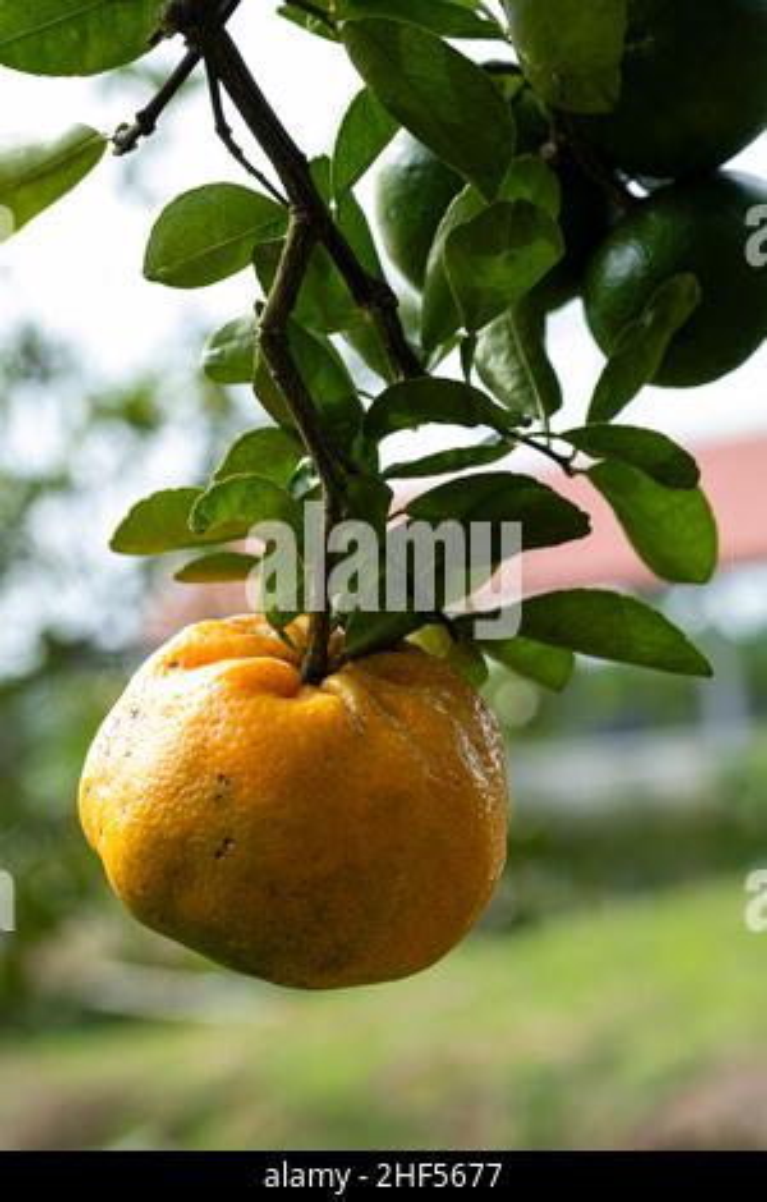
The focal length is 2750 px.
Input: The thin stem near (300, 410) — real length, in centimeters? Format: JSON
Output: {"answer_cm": 8.0}
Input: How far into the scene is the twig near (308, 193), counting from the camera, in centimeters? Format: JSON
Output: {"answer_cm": 48.3}
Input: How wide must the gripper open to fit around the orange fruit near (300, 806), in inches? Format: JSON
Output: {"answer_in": 2.9}
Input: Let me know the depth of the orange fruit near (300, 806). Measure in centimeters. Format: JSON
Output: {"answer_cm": 47.5}
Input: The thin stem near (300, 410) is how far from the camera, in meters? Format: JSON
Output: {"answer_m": 0.473}
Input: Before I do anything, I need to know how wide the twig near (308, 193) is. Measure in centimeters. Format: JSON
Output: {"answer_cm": 0.5}
